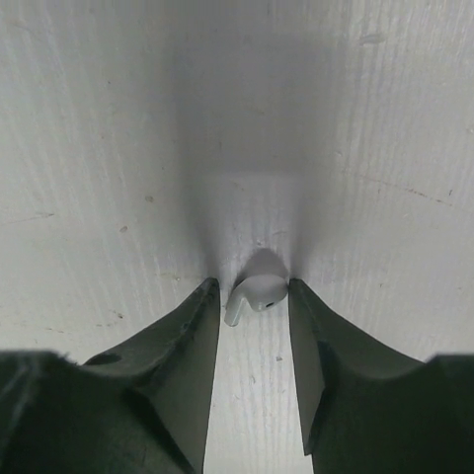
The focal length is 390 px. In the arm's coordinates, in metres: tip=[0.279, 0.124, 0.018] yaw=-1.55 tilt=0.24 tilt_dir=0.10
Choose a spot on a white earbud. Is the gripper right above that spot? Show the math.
White earbud: pixel (262, 290)
Where the gripper would land: (254, 285)
Offset right in the picture: about 0.003 m
Offset up in the picture: about -0.001 m
Picture right, in the arm's axes = (cos(yaw), sin(yaw)) = (cos(-1.55), sin(-1.55)) = (0.021, -1.000)
Picture up, in the arm's axes = (-sin(yaw), cos(yaw)) = (1.000, 0.021)
Move = offset right * picture right + offset up * picture up = 0.003 * (0.021, -1.000) + (-0.001) * (1.000, 0.021) = (-0.001, -0.003) m
Goal = tip + move = (0.279, 0.124) + (-0.001, -0.003) = (0.278, 0.121) m
Length of the move = sqrt((-0.001)^2 + (-0.003)^2) = 0.003 m
Lined up (within 0.02 m)? 0.003 < 0.02, so yes
